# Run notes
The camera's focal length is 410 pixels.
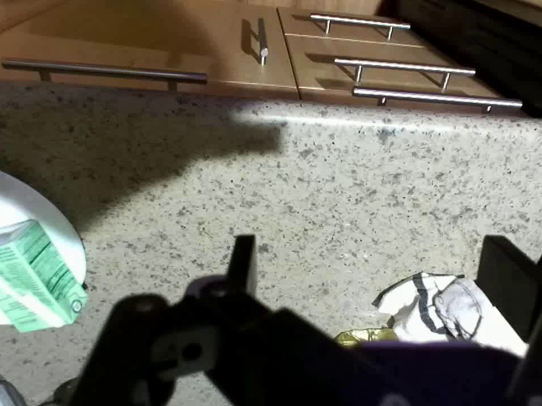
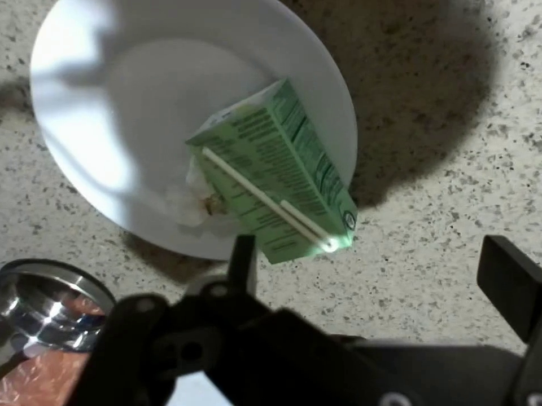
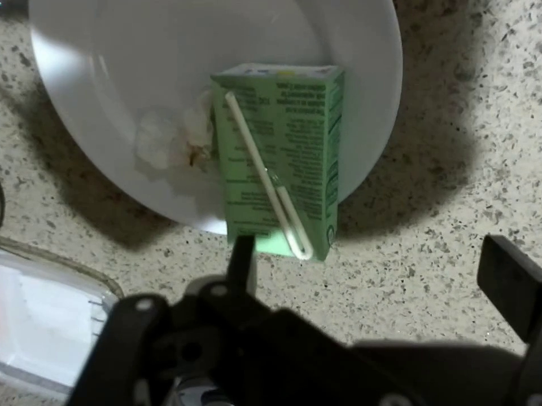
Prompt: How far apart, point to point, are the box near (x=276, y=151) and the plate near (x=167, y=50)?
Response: They're about 98 millimeters apart.

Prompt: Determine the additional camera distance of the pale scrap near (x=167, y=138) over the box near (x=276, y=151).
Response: 55 millimeters.

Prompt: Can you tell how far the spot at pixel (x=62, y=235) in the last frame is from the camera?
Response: The spot at pixel (x=62, y=235) in the last frame sits about 380 millimeters away.

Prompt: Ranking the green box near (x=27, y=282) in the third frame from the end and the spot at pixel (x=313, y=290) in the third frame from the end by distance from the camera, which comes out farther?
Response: My answer is the spot at pixel (x=313, y=290) in the third frame from the end.

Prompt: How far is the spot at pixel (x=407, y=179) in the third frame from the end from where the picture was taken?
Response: The depth is 433 millimeters.

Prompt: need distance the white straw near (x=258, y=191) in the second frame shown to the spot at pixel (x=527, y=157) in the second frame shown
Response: I get 185 millimeters.

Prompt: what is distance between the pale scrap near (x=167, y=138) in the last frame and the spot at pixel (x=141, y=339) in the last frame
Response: My estimate is 201 millimeters.

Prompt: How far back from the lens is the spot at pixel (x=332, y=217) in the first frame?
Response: Depth: 457 millimeters.

